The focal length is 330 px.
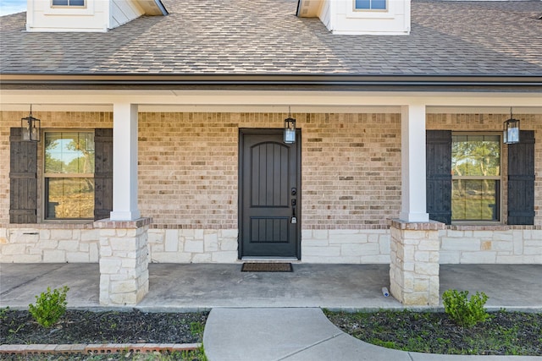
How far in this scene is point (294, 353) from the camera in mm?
2879

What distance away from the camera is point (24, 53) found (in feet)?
14.0

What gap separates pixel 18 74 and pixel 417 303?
5149 millimetres

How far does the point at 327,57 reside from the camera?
427 cm

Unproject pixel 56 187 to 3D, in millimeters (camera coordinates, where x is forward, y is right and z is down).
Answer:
(5730, -3770, 119)

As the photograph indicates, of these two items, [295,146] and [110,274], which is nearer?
[110,274]

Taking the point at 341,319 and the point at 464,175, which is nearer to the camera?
the point at 341,319

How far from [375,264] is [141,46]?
505cm

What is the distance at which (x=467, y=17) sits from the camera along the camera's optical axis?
650cm

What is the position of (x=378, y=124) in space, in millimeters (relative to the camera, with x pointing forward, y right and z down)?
(5668, 1861, -971)

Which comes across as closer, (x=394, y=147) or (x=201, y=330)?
(x=201, y=330)

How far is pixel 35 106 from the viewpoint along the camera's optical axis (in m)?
5.23

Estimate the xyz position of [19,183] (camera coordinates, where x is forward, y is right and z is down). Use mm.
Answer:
(5543, -4265, 58)

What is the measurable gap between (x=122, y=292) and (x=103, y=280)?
27 cm

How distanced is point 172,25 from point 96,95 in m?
2.47

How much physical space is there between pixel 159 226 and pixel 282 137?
2630 mm

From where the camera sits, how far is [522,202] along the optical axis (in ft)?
18.4

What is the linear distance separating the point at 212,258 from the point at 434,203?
391 cm

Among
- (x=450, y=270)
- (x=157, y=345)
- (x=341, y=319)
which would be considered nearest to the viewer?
(x=157, y=345)

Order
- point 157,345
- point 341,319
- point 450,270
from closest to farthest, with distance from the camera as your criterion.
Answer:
1. point 157,345
2. point 341,319
3. point 450,270

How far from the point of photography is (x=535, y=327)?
3.40 metres

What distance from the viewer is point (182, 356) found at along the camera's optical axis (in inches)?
114

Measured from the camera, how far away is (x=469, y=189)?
579 cm
